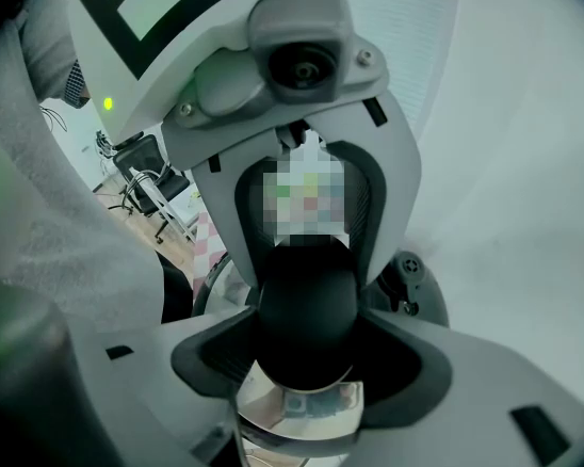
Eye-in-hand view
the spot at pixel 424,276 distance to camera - 10.4 cm
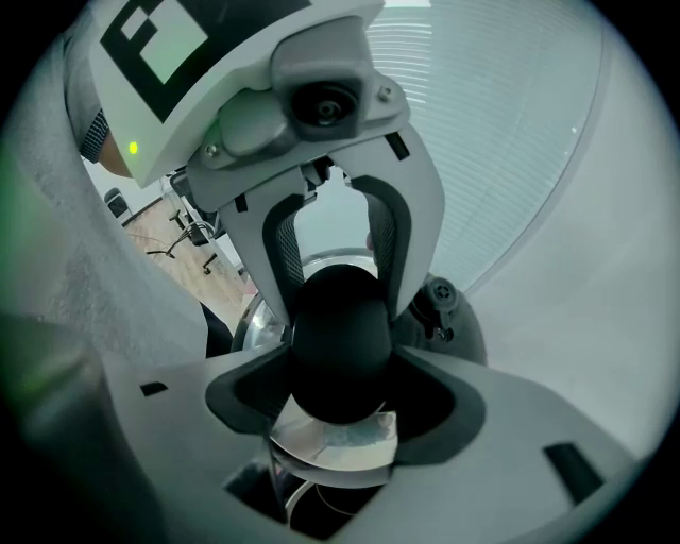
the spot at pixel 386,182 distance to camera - 7.6 cm
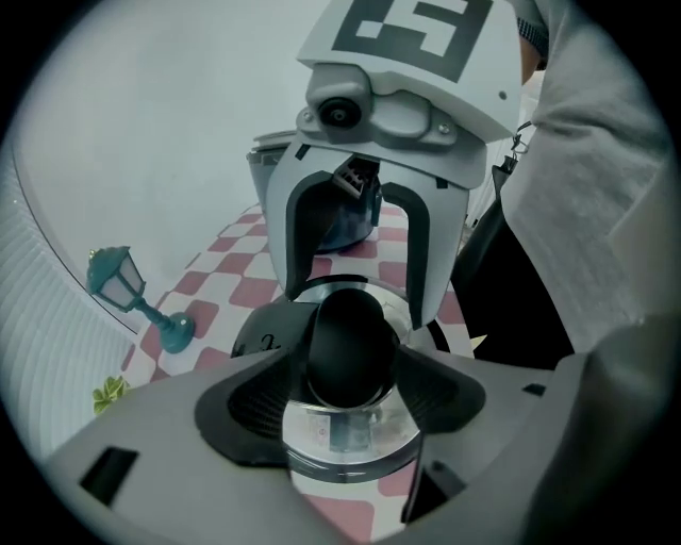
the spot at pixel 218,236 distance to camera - 40.0 cm
